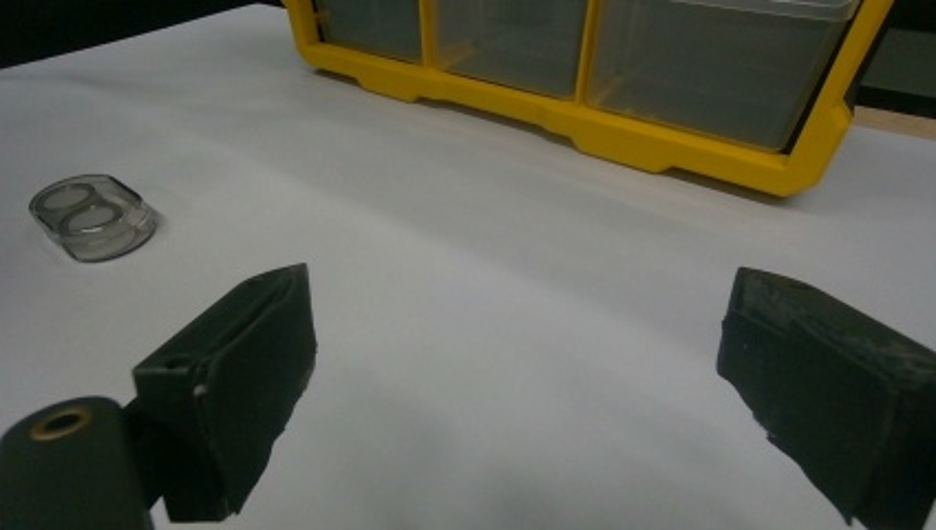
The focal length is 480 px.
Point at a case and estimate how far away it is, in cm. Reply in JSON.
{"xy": [93, 217], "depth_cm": 23.3}
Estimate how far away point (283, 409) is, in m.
0.08
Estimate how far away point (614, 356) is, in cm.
18.8
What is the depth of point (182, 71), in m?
0.43
